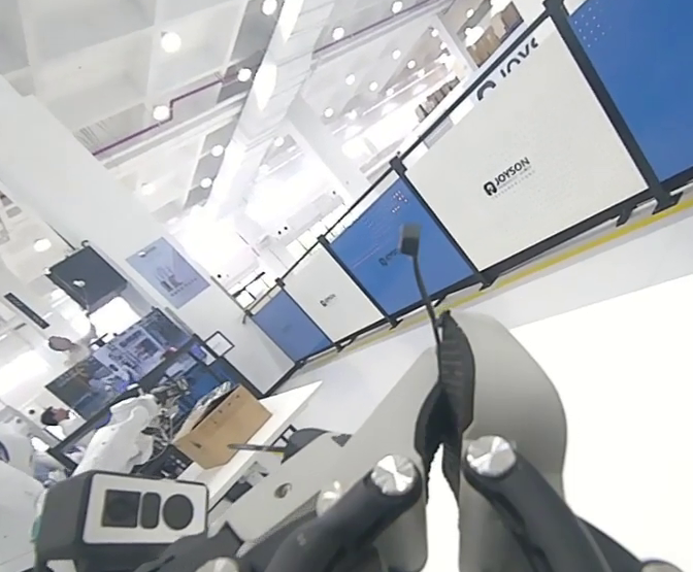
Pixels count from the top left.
Going by depth from the camera, is pixel <359, 131> the nearer one relative to pixel <56, 344>?
Answer:
no
In this image, is pixel <42, 314> over 1100 cm away from the camera?
Answer:
no
What's the range from the camera to pixel <5, 396>? (Unit: centimetres) Answer in a sentence.
Answer:
I'd estimate 544 cm.
With pixel <557, 443> as zero, what's the depth of pixel <244, 48>? (Unit: centimetres) Tell me briefly.
Answer:
606 cm.
What's the depth of pixel <81, 295> in this frame? (Unit: centimetres) Tell me briefly.
Answer:
Approximately 557 cm.
